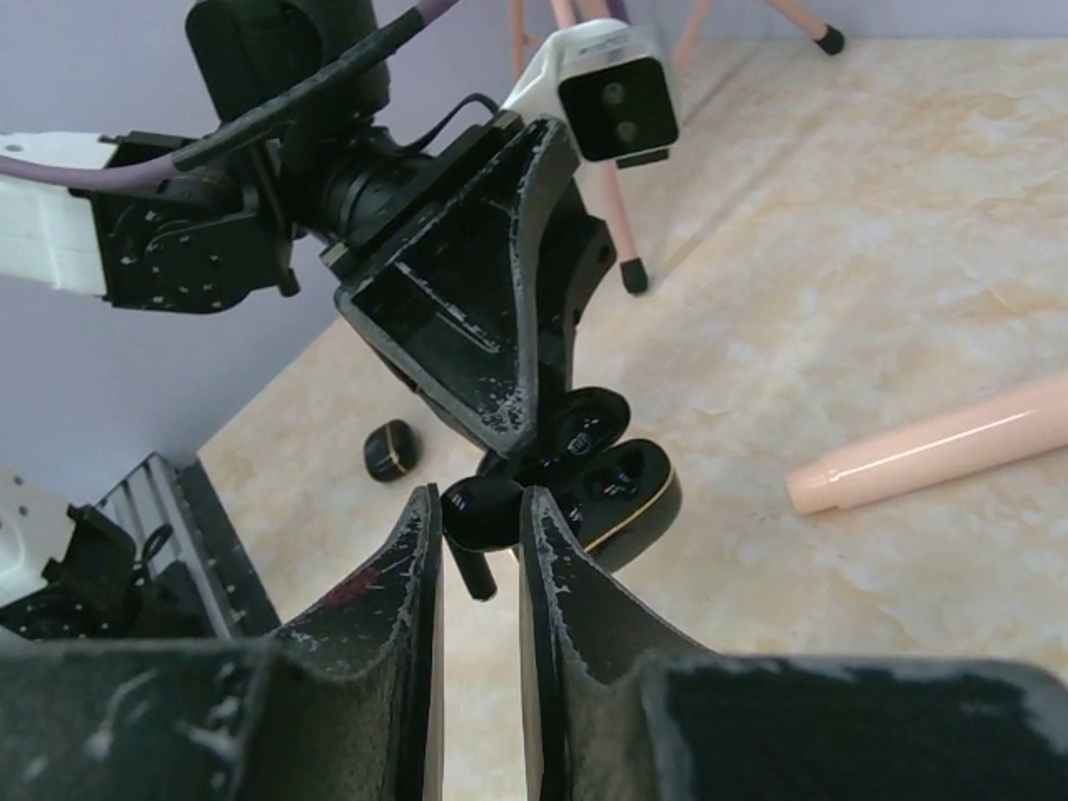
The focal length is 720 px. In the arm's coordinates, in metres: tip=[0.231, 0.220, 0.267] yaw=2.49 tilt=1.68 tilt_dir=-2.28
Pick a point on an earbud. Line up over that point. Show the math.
Earbud: pixel (466, 506)
Where the gripper would land: (490, 504)
Error right in the picture ≈ -0.003 m
Error up in the picture ≈ -0.003 m
Picture right, in the arm's axes = (cos(yaw), sin(yaw)) = (cos(2.49), sin(2.49)) = (-0.795, 0.606)
Picture up, in the arm's axes = (-sin(yaw), cos(yaw)) = (-0.606, -0.795)
Move = error right × picture right + error up × picture up = -0.003 × (-0.795, 0.606) + (-0.003) × (-0.606, -0.795) = (0.004, 0.001) m
Target = tip + move = (0.231, 0.220) + (0.004, 0.001) = (0.235, 0.221) m
Distance to move = √(0.004² + 0.001²) = 0.004 m
Lined up before moving (within 0.02 m)? 0.004 < 0.02, so yes
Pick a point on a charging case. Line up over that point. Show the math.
Charging case: pixel (614, 484)
Where the gripper would land: (490, 504)
Error right in the picture ≈ 0.011 m
Error up in the picture ≈ 0.043 m
Picture right, in the arm's axes = (cos(yaw), sin(yaw)) = (cos(2.49), sin(2.49)) = (-0.795, 0.606)
Picture up, in the arm's axes = (-sin(yaw), cos(yaw)) = (-0.606, -0.795)
Move = error right × picture right + error up × picture up = 0.011 × (-0.795, 0.606) + 0.043 × (-0.606, -0.795) = (-0.035, -0.028) m
Target = tip + move = (0.231, 0.220) + (-0.035, -0.028) = (0.196, 0.192) m
Distance to move = √((-0.035)² + (-0.028)²) = 0.045 m
Lined up before moving (within 0.02 m)? 0.045 ≥ 0.02, so no
